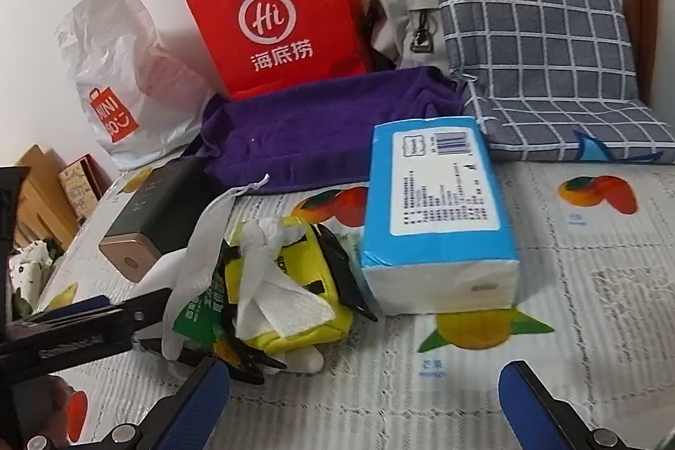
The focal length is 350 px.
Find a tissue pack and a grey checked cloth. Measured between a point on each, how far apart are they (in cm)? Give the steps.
Tissue pack: at (439, 250), depth ≈ 18.6 cm
Grey checked cloth: at (536, 33), depth ≈ 31.4 cm
Offset across the image ≈ 32.1 cm
Depth offset = 31.4 - 18.6 = 12.8 cm
Straight-line distance = √(offset across the image² + depth offset²) = √(32.1² + 12.8²) = 34.6 cm
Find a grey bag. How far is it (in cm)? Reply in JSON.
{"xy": [405, 28], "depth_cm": 40.0}
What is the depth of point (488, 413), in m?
0.17
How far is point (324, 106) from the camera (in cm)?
45.7
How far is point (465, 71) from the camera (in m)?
0.35
